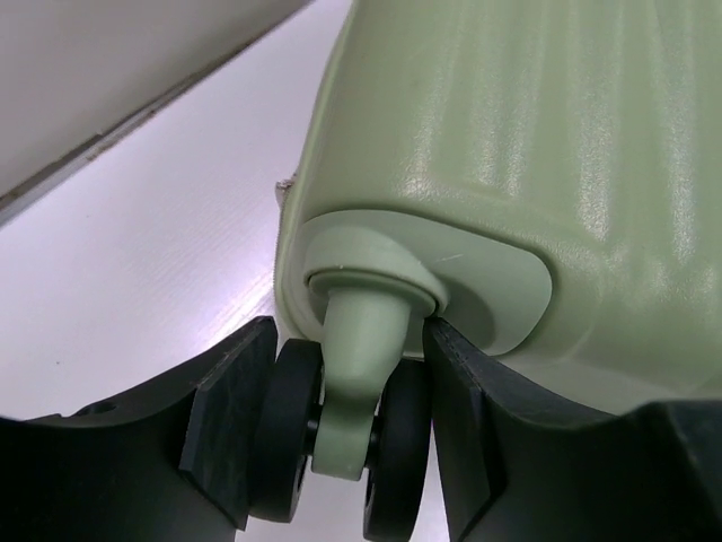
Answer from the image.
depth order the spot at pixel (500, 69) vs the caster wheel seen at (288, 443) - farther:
The spot at pixel (500, 69)
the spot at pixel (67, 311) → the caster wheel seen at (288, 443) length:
27.6 centimetres
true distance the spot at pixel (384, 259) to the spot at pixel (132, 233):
28.4 centimetres
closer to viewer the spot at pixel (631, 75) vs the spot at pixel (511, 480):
The spot at pixel (511, 480)
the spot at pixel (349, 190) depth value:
12.5 centimetres
